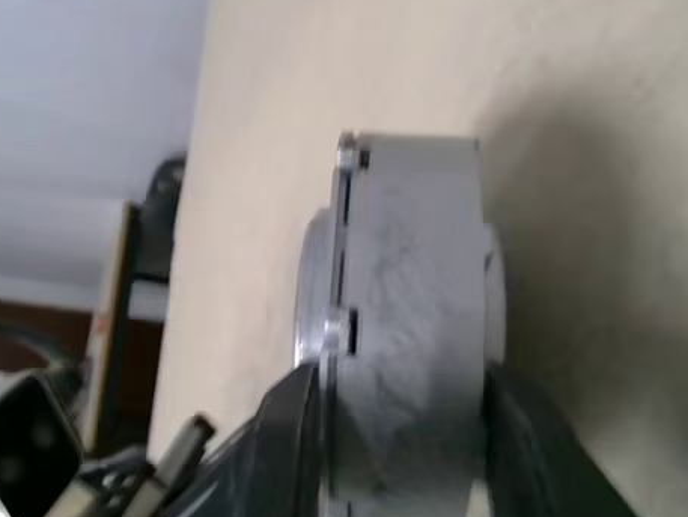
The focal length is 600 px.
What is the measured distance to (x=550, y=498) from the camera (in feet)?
0.220

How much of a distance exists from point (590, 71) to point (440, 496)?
97mm

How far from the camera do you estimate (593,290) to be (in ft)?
0.393

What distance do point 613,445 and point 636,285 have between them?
3.0cm

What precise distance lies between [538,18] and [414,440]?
11.7 centimetres

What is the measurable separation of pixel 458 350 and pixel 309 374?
23mm

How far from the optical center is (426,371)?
0.297ft

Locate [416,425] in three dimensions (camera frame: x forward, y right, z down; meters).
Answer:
(0.091, 0.011, 0.026)

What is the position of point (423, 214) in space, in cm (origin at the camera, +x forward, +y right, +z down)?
(9.8, 1.3, -0.7)

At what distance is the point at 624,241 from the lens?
0.380ft

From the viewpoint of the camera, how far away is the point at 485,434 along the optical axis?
89 millimetres

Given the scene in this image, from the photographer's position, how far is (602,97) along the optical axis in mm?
129

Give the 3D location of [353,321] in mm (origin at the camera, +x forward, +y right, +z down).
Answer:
(91, 1, 10)

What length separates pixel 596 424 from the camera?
112mm

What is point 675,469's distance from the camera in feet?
0.323

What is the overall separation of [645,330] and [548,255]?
3.1 cm

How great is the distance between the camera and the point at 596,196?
124 millimetres
